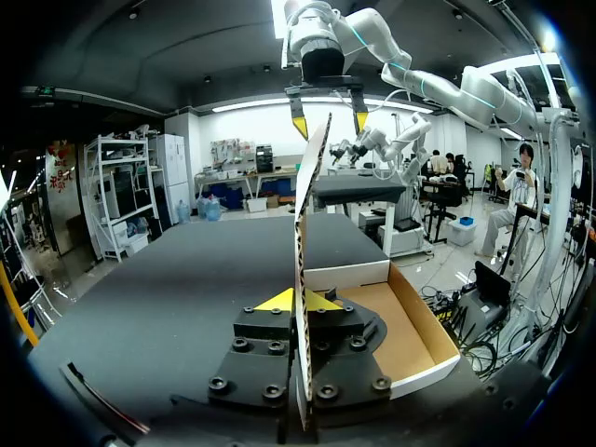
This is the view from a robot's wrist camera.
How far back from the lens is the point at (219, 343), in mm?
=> approximately 188 mm
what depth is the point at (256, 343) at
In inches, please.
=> approximately 2.7 in
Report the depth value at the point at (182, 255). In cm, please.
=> approximately 42.9 cm
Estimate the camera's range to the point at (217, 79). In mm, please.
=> approximately 3629 mm
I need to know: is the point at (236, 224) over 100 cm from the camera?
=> nope
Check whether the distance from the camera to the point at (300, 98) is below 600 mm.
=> yep
